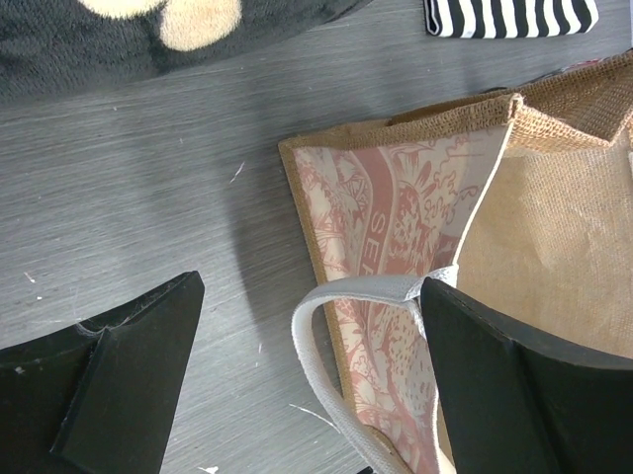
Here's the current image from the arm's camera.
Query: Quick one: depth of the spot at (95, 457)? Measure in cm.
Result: ~8.0 centimetres
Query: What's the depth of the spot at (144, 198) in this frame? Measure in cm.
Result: ~32.9 centimetres
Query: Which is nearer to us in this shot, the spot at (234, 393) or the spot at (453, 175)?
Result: the spot at (453, 175)
